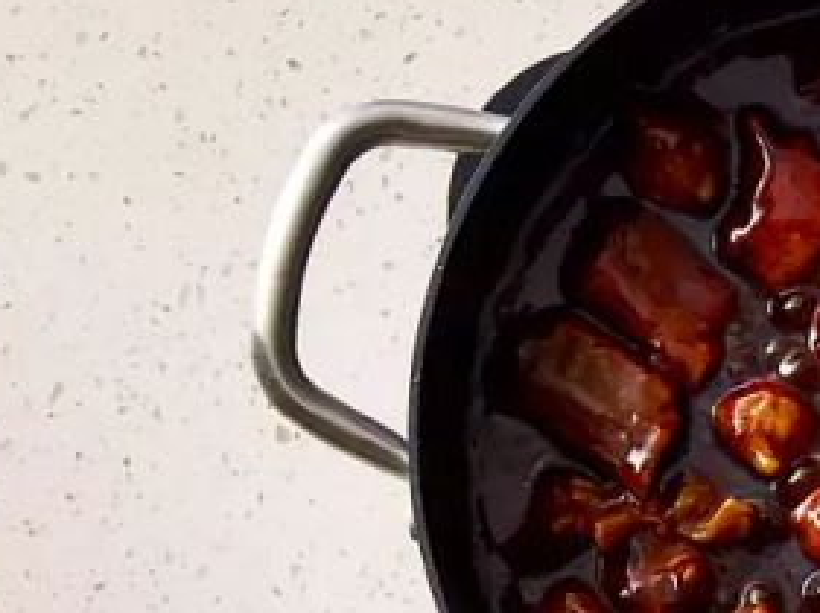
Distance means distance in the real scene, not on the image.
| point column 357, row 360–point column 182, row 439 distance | 64 mm |
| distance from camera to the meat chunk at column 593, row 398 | 964 mm |
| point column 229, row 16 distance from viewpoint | 1055 mm |
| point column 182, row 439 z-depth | 1054 mm |
